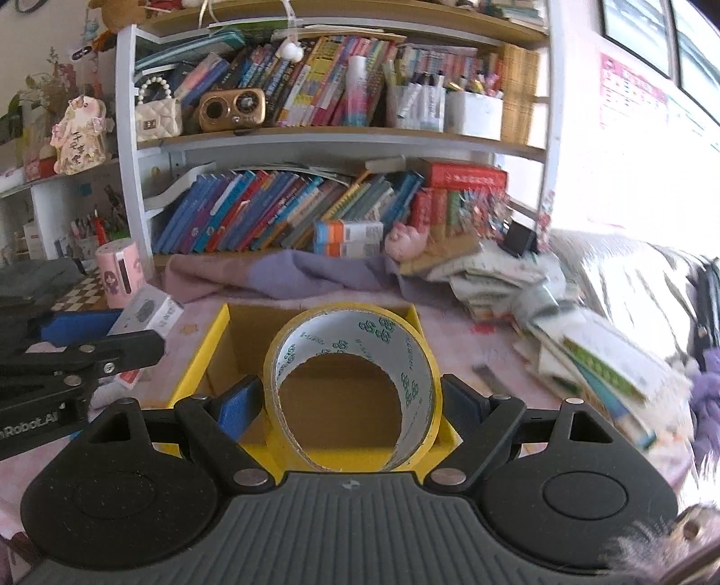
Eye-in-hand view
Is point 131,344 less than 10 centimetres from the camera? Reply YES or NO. NO
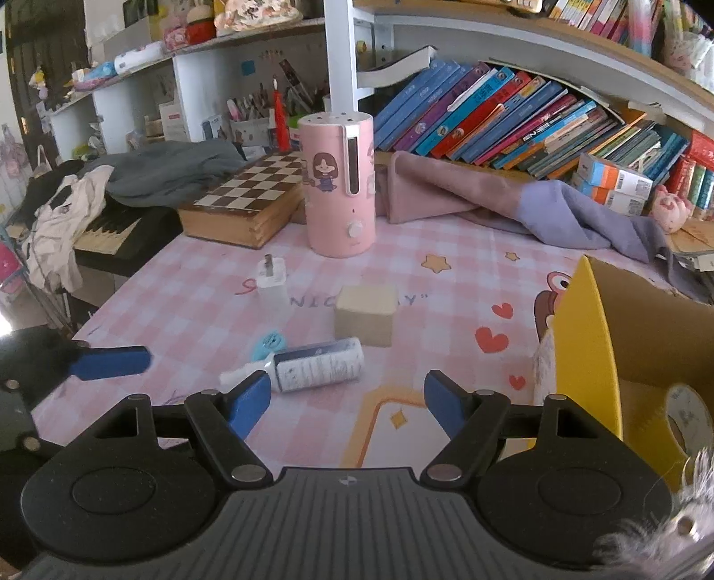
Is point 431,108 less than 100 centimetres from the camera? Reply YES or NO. YES
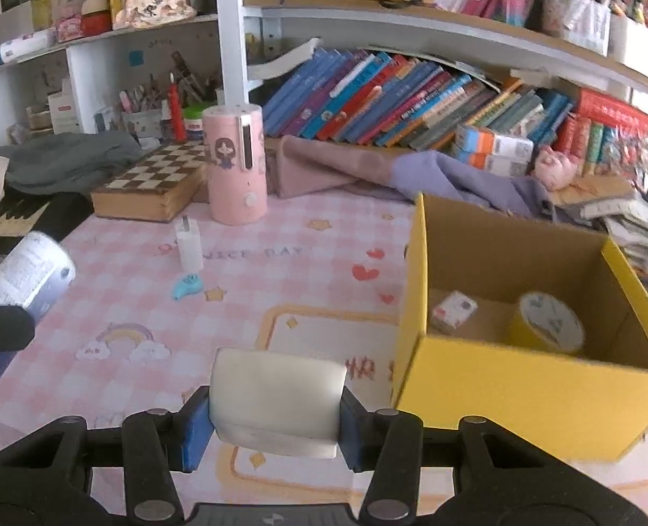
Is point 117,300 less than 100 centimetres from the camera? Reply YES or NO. YES
